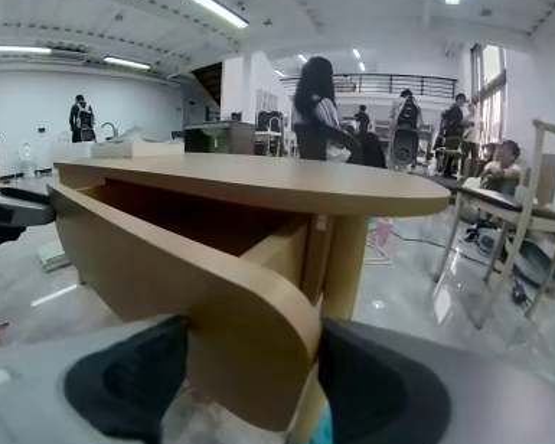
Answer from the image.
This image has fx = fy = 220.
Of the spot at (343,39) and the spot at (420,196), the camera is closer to the spot at (420,196).
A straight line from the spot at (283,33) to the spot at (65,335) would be 5.17 m long.
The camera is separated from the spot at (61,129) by 3.39 m.
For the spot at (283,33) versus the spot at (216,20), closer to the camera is the spot at (216,20).
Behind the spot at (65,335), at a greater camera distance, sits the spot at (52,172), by 3.07 m.
